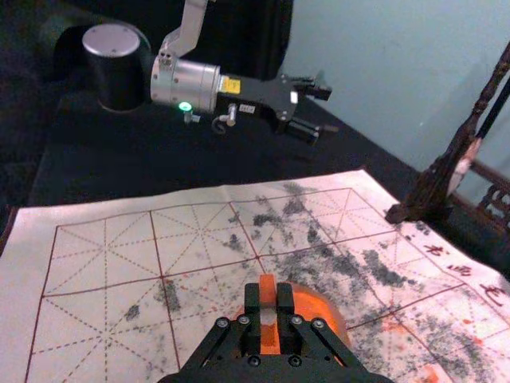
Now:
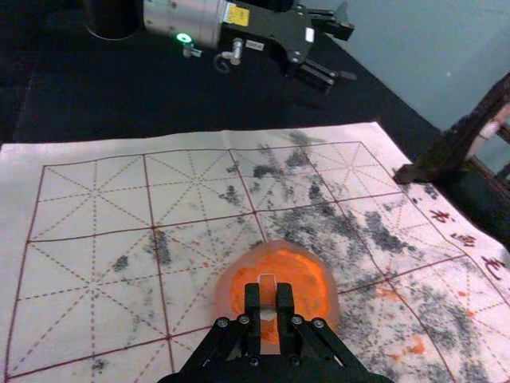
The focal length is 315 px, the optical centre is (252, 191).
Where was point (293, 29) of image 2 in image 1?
[279, 94]
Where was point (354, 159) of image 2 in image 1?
[346, 203]
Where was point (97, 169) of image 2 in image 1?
[107, 226]
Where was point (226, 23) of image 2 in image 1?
[221, 92]
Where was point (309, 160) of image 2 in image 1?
[305, 207]
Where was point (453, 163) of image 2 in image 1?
[437, 200]
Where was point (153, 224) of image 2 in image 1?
[162, 274]
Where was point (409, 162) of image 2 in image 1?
[398, 202]
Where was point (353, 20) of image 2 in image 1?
[330, 84]
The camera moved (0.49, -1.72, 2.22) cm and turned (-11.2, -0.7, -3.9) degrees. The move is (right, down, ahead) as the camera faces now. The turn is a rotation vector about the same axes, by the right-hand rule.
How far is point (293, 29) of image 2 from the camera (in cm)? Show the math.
Match in image 1: (279, 94)
Lens distortion: small
Corrected for the turn = (279, 94) rotated by (11.2, 0.7, 3.9) degrees = (295, 24)
Shift in y = 24 - 29 = -5 px, too small to triangulate
Depth by eye ≈ 32.8 cm
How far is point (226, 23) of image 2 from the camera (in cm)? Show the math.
Match in image 1: (221, 92)
Lens distortion: small
Corrected for the turn = (221, 92) rotated by (11.2, 0.7, 3.9) degrees = (232, 17)
Shift in x = 232 - 226 = 6 px, too small to triangulate
Depth by eye ≈ 31.3 cm
